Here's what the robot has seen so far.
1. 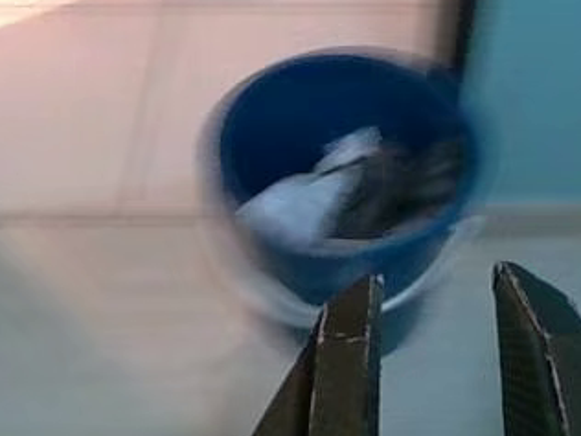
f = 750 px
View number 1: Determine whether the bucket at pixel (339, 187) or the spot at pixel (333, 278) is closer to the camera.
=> It looks like the spot at pixel (333, 278) is nearer.
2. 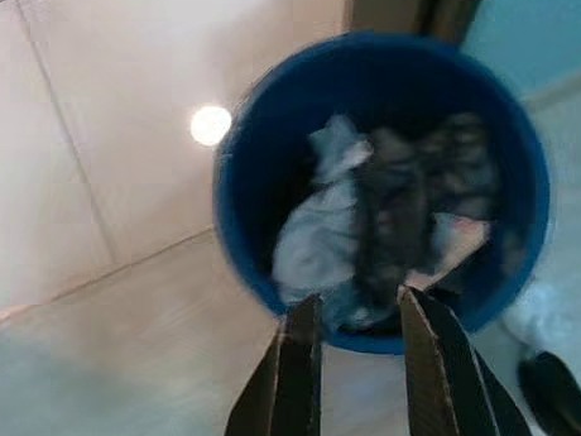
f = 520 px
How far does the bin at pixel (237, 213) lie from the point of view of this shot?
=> Its depth is about 457 mm.
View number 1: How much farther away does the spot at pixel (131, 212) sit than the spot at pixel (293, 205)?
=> Looks like 212 mm.
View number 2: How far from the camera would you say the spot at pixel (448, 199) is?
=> 480 mm, roughly.
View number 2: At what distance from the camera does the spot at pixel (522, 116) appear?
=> About 441 mm.
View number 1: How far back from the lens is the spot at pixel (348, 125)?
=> 900 mm from the camera.
